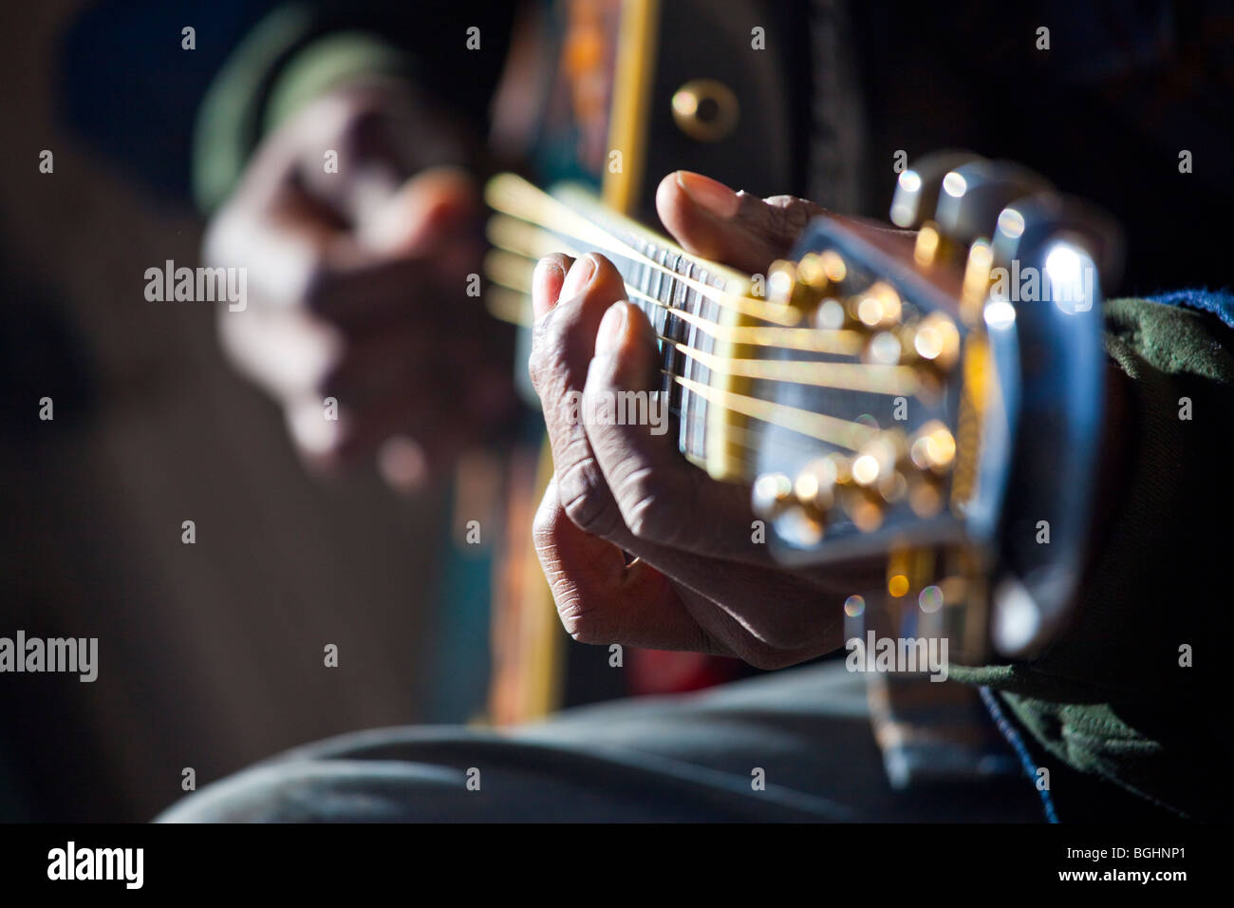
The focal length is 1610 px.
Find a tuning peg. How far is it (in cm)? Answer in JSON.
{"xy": [1057, 225], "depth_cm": 30.8}
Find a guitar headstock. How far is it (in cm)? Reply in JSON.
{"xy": [938, 401], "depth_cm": 30.8}
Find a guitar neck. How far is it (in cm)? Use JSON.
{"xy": [643, 274], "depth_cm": 40.8}
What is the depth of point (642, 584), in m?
0.415
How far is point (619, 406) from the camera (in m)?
0.361
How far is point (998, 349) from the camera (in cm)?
29.8
